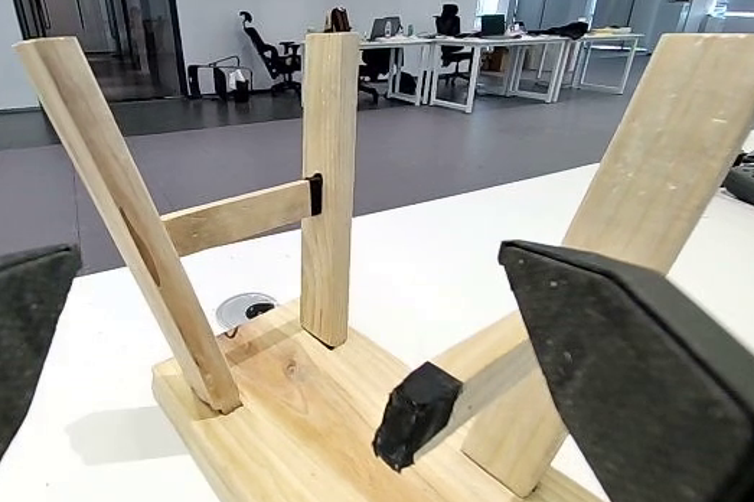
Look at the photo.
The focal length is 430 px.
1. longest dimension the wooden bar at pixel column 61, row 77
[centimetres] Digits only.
20.7
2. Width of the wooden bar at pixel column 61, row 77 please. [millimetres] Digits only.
26
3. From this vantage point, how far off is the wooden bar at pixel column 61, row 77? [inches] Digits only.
7.1
